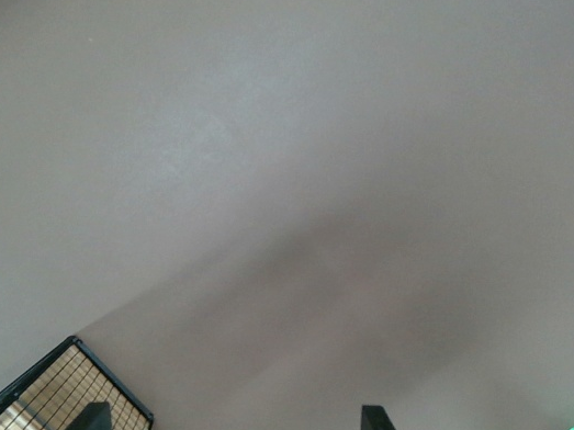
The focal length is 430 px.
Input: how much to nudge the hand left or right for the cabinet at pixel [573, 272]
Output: I can't tell, because I don't see any cabinet.
